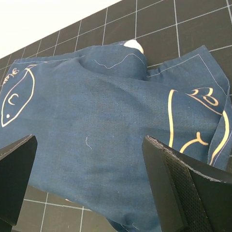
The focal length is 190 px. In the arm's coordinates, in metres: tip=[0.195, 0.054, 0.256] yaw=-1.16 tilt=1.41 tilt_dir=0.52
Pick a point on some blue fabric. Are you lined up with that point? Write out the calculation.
Blue fabric: at (96, 116)
Where the gripper would land, going straight down: (165, 183)
Offset right in the image ≈ -0.083 m
Offset up in the image ≈ 0.112 m
Image right, in the arm's axes = (cos(yaw), sin(yaw)) = (cos(-1.16), sin(-1.16)) = (0.399, -0.917)
Image up, in the arm's axes = (-sin(yaw), cos(yaw)) = (0.917, 0.399)
Move = offset right × image right + offset up × image up = -0.083 × (0.399, -0.917) + 0.112 × (0.917, 0.399) = (0.070, 0.121) m
Goal = tip + move = (0.195, 0.054) + (0.070, 0.121) = (0.265, 0.175) m
Length of the move = √(0.070² + 0.121²) = 0.140 m
Lined up (within 0.02 m)? 0.140 ≥ 0.02, so no
